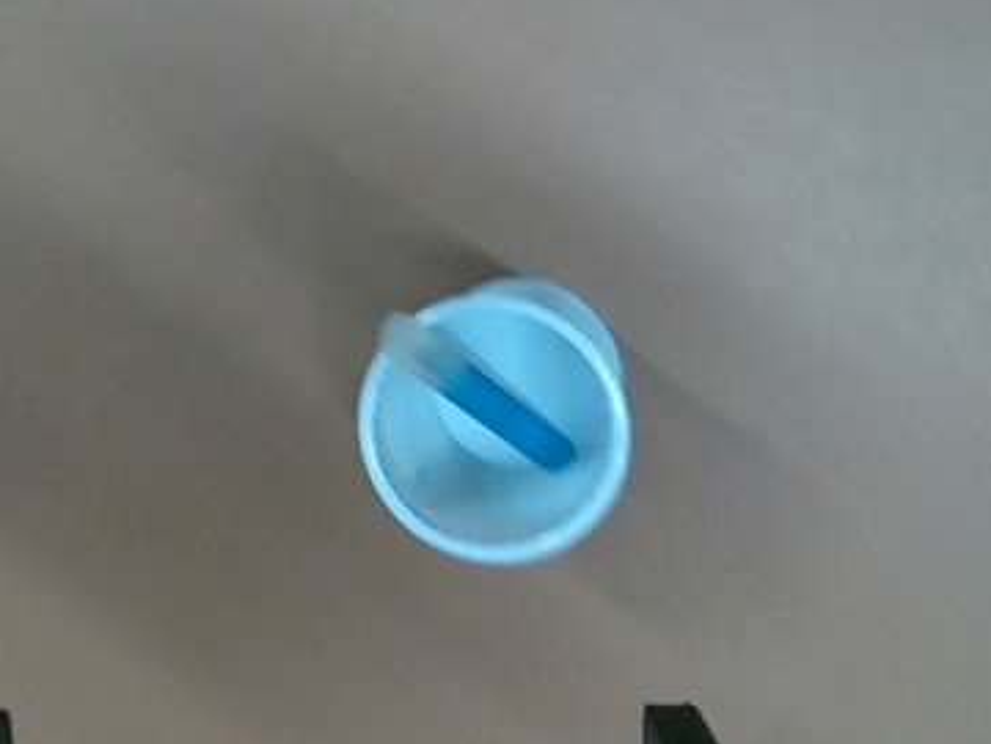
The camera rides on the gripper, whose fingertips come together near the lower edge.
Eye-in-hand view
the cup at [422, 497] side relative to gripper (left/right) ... right
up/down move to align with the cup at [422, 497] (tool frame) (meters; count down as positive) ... 0.021
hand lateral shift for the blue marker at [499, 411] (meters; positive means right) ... 0.048
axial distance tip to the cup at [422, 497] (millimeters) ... 206
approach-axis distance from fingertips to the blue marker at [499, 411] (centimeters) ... 21.3
